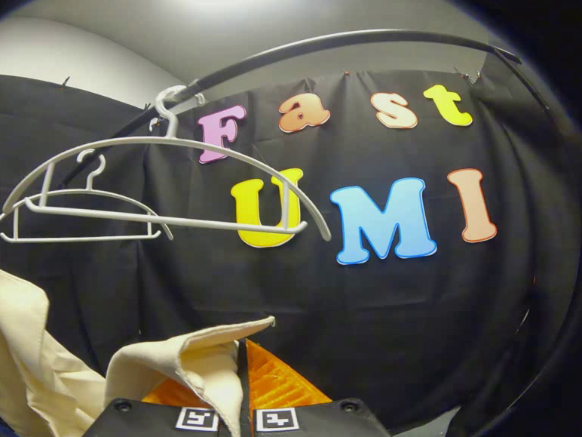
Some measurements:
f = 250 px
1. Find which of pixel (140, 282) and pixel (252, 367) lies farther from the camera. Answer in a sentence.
Of pixel (140, 282) and pixel (252, 367), the one with the larger depth is pixel (140, 282).
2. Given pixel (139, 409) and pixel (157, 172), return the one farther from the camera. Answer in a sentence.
Between pixel (139, 409) and pixel (157, 172), the object deeper in the scene is pixel (157, 172).
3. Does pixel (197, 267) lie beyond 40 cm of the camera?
Yes.
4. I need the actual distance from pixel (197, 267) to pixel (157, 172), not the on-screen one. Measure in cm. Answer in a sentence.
Going straight from pixel (197, 267) to pixel (157, 172) covers 57.3 cm.
